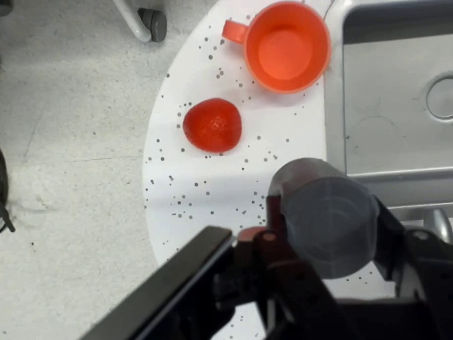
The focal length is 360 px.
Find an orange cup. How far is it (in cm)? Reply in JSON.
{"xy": [287, 51], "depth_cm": 27.7}
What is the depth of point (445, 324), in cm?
7.6
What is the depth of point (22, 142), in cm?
89.3
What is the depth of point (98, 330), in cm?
8.0
